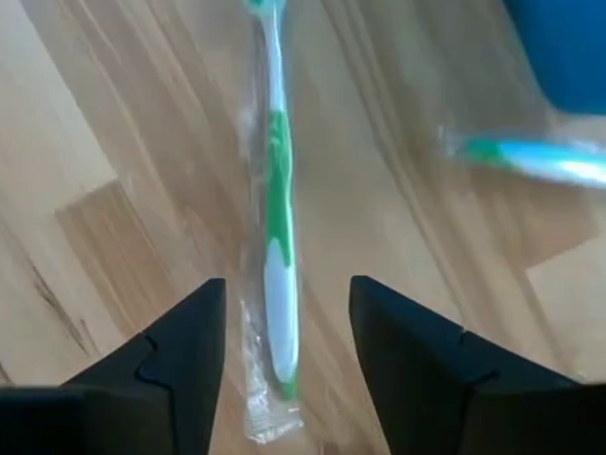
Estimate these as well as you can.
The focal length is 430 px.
How distant is the green-and-white toothbrush from the gripper fingertips?
[A] 73 millimeters
[B] 50 millimeters
[C] 33 millimeters
Answer: A
